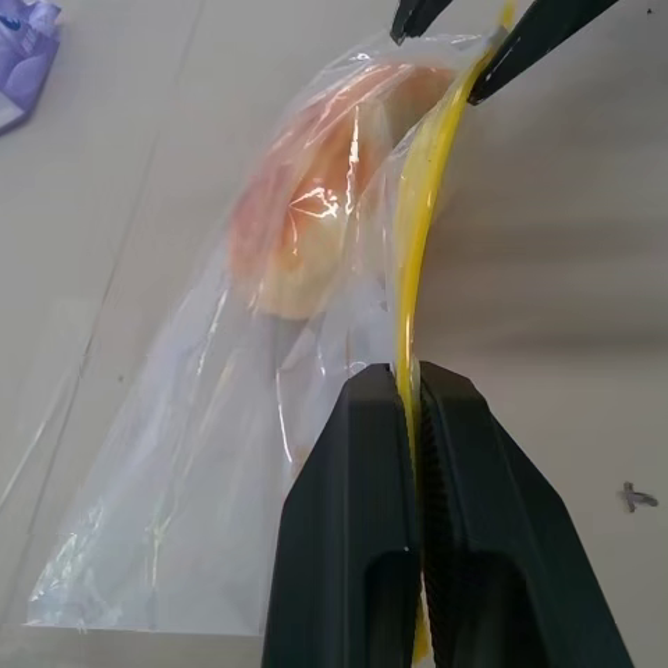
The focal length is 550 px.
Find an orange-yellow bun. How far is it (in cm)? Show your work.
Location: (297, 209)
Edge pixels: (252, 305), (387, 64)
Size in pixels = √((387 − 252)² + (305 − 64)²) = 276 px
Real size ≈ 9.1 cm
Distance = focal length × real size ÷ size in pixels = 550 × 9.1 ÷ 276 = 18.1 cm
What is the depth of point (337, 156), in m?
0.171
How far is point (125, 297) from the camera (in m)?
0.241
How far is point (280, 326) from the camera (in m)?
0.185
